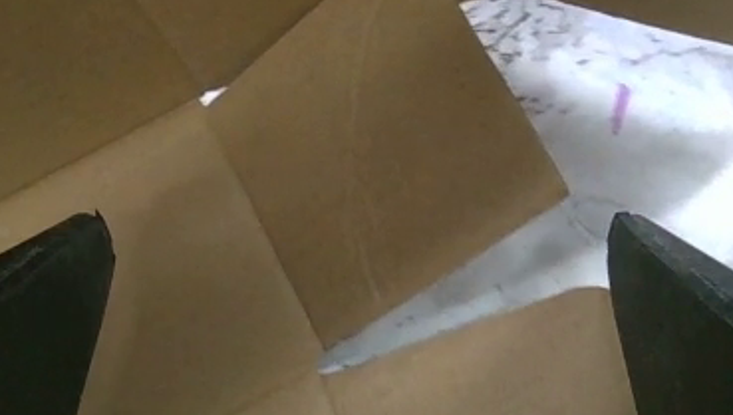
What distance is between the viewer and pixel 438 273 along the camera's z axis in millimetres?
170

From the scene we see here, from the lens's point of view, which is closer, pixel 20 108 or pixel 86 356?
pixel 86 356

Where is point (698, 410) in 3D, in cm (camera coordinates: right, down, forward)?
(4.1, 2.5, 10.8)

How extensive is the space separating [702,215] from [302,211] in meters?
0.081

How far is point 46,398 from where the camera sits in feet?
0.415

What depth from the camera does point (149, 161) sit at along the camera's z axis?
18.4 cm

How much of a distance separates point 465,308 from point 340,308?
0.025 metres

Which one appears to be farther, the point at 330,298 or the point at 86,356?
the point at 330,298

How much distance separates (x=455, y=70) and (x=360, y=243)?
3.9 cm

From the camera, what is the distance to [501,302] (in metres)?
0.171

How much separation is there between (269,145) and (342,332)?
4.1 centimetres

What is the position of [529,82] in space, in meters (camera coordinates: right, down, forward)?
(0.036, -0.028, 0.187)

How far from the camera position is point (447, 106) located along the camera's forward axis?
0.166 meters

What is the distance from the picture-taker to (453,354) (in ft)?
0.540

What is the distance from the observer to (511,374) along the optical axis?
16.1 centimetres

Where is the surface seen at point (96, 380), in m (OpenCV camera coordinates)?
(-0.052, 0.033, 0.171)

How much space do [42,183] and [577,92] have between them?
11.6cm

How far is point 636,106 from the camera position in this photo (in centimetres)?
18.2

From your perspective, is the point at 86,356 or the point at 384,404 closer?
the point at 86,356

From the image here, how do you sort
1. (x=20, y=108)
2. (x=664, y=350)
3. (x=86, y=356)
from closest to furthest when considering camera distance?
(x=664, y=350) < (x=86, y=356) < (x=20, y=108)

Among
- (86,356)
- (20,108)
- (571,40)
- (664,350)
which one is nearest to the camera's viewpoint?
(664,350)

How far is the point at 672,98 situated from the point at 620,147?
17 mm

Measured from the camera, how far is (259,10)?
16.9 cm
